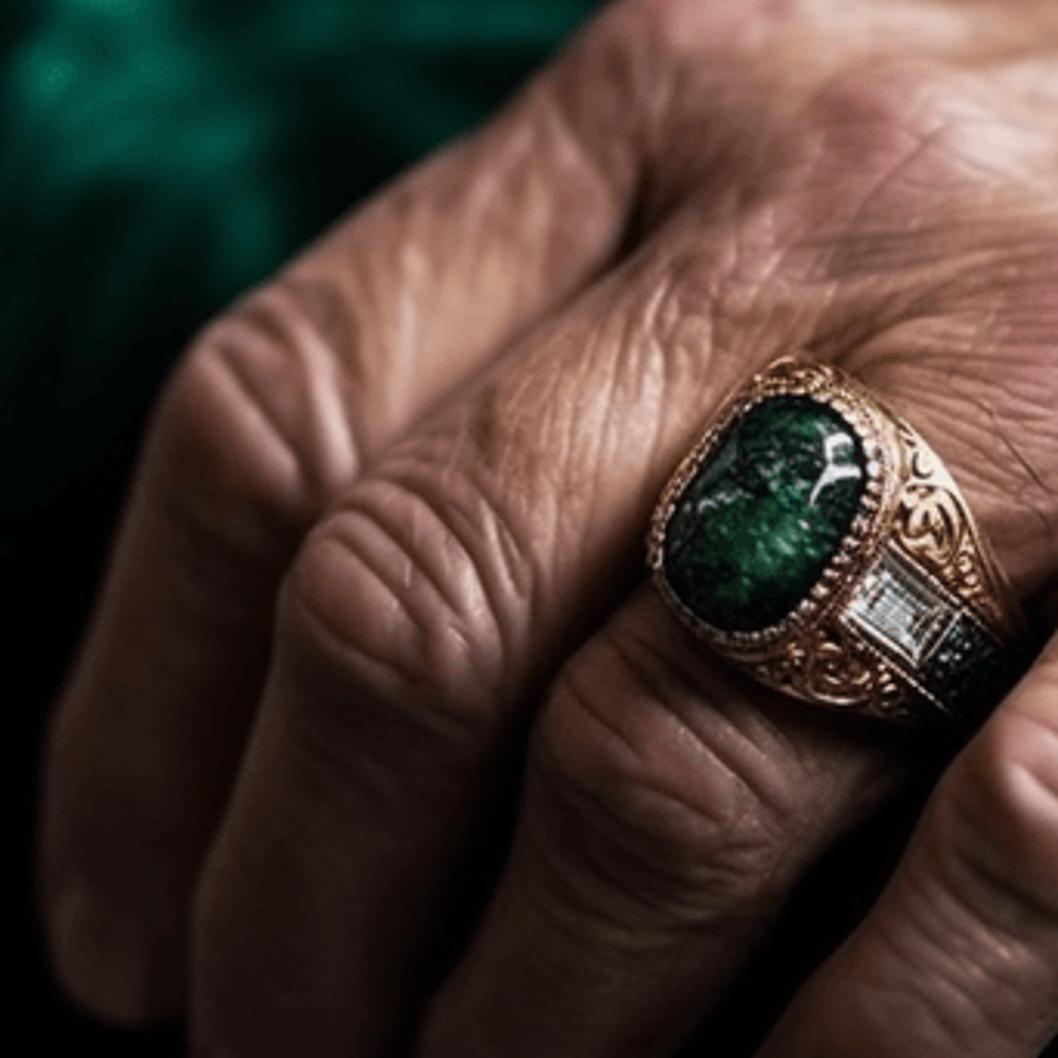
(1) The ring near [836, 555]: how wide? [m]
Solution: 0.025 metres
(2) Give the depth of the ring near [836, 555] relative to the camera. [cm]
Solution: 21.9 centimetres
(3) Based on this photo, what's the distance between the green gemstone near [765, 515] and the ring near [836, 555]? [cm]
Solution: 0.5 centimetres
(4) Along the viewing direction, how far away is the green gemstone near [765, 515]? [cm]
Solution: 22.0 centimetres
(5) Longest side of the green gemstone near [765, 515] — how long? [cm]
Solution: 1.5 centimetres
